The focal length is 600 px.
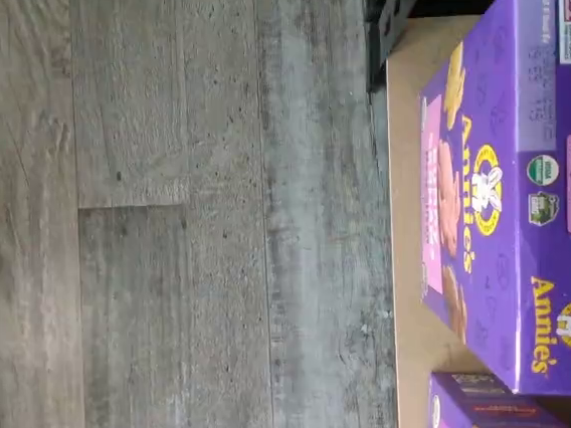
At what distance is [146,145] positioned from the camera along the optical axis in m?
0.471

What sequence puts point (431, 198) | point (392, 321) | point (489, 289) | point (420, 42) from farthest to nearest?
1. point (392, 321)
2. point (420, 42)
3. point (431, 198)
4. point (489, 289)

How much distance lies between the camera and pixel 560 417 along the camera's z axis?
1.266 ft

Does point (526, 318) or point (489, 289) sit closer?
point (526, 318)

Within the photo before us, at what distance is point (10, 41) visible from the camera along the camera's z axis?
0.476m

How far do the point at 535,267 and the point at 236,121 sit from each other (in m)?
0.314

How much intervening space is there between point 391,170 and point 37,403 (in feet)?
1.039

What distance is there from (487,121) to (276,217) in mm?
259

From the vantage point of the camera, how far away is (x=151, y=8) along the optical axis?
1.555ft

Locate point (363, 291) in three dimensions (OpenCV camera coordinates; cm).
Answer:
(6.0, 6.0, 46.6)

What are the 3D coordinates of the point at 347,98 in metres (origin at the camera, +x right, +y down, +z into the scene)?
(0.048, -0.090, 0.471)

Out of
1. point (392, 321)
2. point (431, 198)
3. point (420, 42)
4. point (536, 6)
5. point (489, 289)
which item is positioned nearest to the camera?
point (536, 6)

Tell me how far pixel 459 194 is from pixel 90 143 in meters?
0.309

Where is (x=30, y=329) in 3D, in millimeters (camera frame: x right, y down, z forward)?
(-193, 87, 469)

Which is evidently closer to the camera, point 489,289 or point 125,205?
point 489,289

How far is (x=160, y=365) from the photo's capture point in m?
0.466

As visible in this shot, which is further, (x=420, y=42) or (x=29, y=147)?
(x=29, y=147)

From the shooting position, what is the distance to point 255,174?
0.470m

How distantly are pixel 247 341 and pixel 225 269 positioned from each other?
57mm

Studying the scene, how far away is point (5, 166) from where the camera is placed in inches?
18.63

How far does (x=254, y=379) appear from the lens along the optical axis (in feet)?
1.526

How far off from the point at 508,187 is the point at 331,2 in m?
0.314

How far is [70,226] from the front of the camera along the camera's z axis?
471 millimetres
